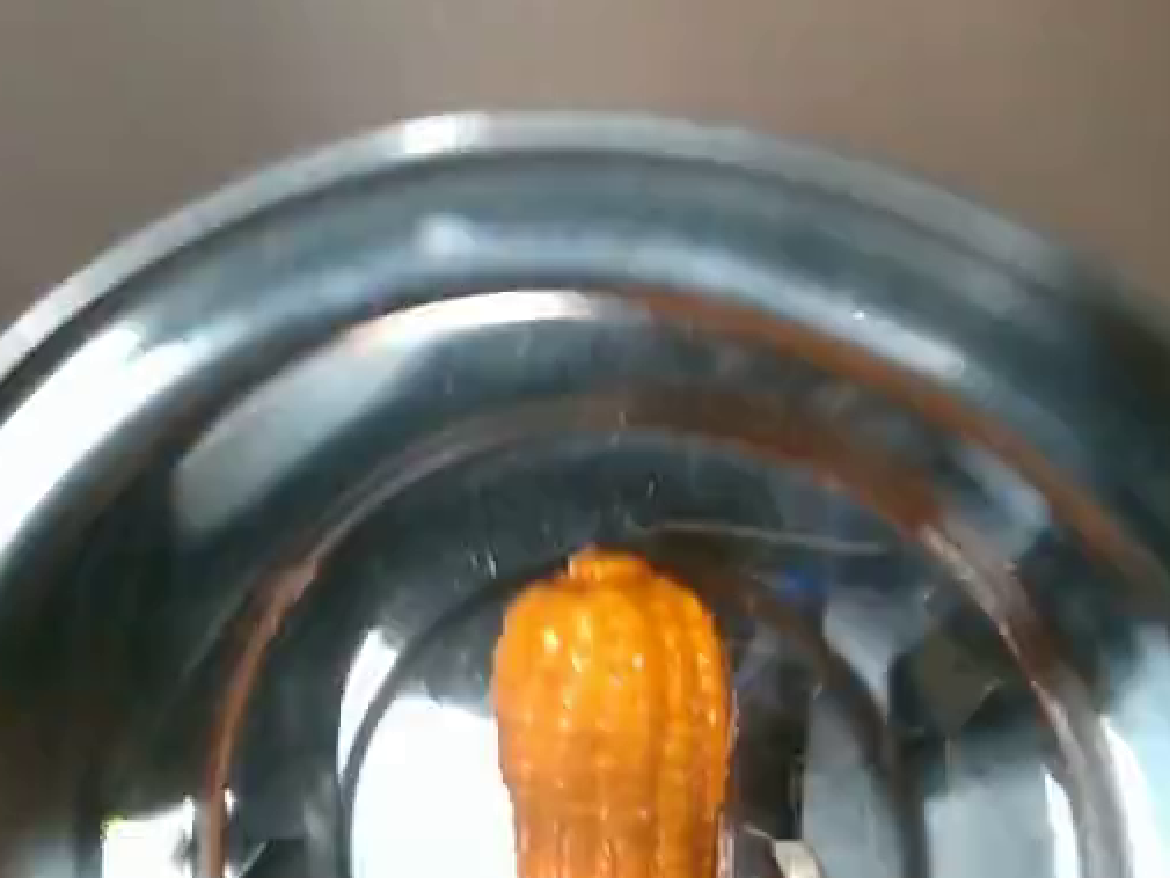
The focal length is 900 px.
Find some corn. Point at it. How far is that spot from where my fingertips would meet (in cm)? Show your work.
Where the fingertips would meet: at (544, 860), depth: about 15.6 cm
Corn: at (615, 800), depth: about 12.7 cm
Forward = object depth - fingertip depth = 12.7 - 15.6 = -2.9 cm
Right of the fingertips: about 1.2 cm
Down from the fingertips: about -1.9 cm
Distance = sqrt(forward^2 + right^2 + down^2) = sqrt((-2.9)^2 + 1.2^2 + (-1.9)^2) = 3.7 cm
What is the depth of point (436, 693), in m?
0.19
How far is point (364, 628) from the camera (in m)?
0.19
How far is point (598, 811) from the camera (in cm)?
12.7
